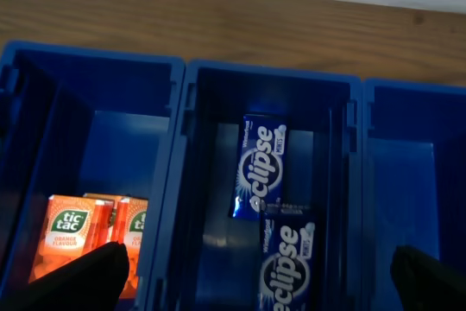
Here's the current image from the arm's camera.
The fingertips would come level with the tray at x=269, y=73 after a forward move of 9.1 cm.
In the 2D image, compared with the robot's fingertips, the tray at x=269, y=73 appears higher.
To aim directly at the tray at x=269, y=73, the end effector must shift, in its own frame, up.
